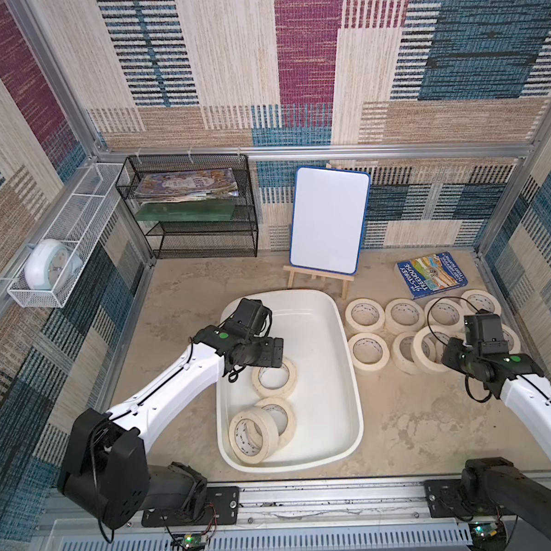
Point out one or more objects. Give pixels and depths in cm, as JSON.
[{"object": "tape roll", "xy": [287, 436], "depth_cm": 81.2}, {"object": "tape roll", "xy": [254, 439], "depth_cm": 80.4}, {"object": "white board blue frame", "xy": [329, 207], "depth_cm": 99.6}, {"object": "colourful book on shelf", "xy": [205, 182], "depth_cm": 87.6}, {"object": "white round alarm clock", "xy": [50, 263], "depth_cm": 63.5}, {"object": "small wooden easel", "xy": [345, 279], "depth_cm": 106.7}]
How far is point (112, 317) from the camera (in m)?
1.045
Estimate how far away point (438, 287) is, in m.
1.107
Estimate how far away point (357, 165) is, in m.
1.031
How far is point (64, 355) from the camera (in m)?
0.831
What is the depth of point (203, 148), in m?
0.961
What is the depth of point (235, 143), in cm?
96.2
